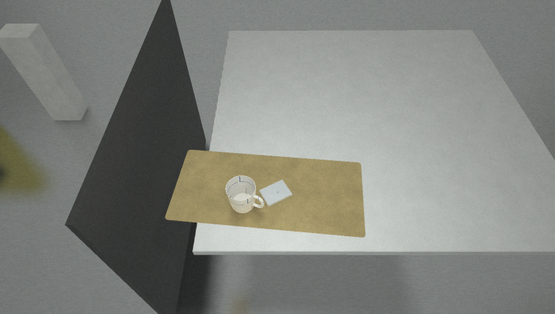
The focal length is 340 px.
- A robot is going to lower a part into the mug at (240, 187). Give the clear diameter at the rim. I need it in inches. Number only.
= 3.5
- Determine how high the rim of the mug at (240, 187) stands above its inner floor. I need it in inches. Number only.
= 3.5
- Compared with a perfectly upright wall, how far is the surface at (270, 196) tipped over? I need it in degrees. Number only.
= 90
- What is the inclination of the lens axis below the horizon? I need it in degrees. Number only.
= 51
